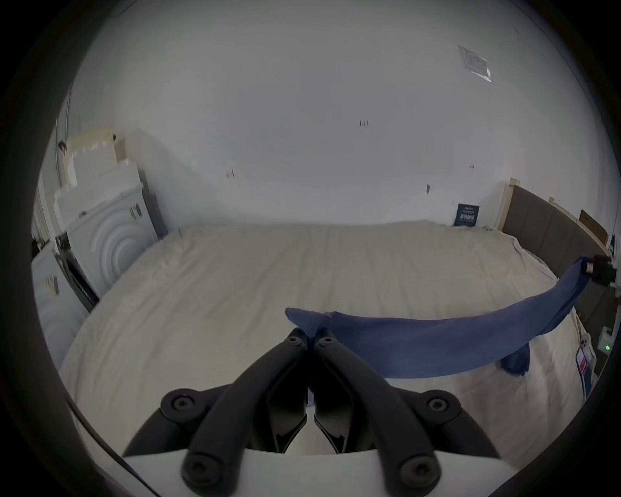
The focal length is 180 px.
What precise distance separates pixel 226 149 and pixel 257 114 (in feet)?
0.745

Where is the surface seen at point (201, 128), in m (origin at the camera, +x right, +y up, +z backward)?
(-0.553, 0.605, -0.684)

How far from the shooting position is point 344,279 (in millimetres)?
507

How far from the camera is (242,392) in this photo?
48mm

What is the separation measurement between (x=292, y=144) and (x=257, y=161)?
0.181 metres

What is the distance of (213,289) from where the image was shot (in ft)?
1.596

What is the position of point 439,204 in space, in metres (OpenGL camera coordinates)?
(0.672, 0.230, -0.788)

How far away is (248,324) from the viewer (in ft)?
1.269

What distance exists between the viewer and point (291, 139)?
0.710 meters

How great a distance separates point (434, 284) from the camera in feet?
1.481

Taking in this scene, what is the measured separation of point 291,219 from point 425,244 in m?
0.631

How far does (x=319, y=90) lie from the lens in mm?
580

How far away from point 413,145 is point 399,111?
0.551ft

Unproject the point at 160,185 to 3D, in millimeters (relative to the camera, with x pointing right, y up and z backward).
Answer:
(-954, 403, -858)

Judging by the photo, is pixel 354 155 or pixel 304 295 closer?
pixel 304 295

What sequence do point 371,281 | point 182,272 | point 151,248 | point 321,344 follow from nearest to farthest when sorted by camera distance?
point 321,344 < point 371,281 < point 182,272 < point 151,248

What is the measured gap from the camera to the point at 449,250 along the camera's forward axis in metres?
0.592

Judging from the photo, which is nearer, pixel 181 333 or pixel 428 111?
pixel 181 333

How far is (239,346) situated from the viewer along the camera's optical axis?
0.336m

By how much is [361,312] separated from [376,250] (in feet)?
0.937

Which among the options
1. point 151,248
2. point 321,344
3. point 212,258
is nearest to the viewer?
point 321,344

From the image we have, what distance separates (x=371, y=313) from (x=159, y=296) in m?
0.636

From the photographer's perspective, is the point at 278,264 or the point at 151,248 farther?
the point at 151,248
